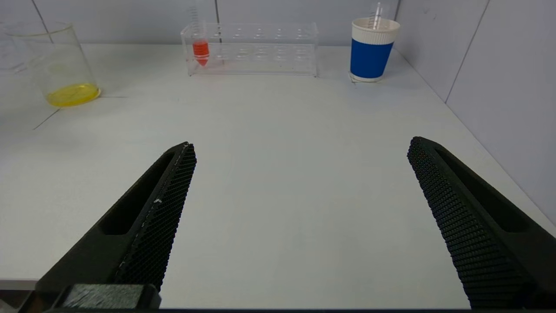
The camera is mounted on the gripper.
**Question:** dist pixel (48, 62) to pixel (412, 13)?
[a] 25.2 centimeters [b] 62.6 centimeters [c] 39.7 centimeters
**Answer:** [b] 62.6 centimeters

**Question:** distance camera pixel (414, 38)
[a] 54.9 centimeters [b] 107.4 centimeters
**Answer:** [a] 54.9 centimeters

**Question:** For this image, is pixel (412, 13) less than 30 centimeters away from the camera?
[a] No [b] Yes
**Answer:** [a] No

